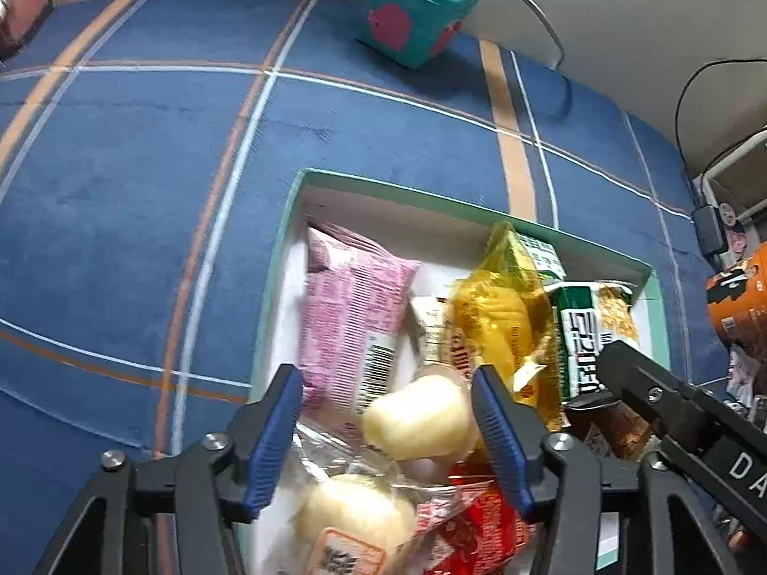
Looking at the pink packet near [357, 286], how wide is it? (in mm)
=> About 43 millimeters.
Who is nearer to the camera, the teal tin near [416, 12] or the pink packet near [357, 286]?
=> The pink packet.
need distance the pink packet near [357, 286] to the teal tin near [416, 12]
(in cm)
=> About 23 centimeters.
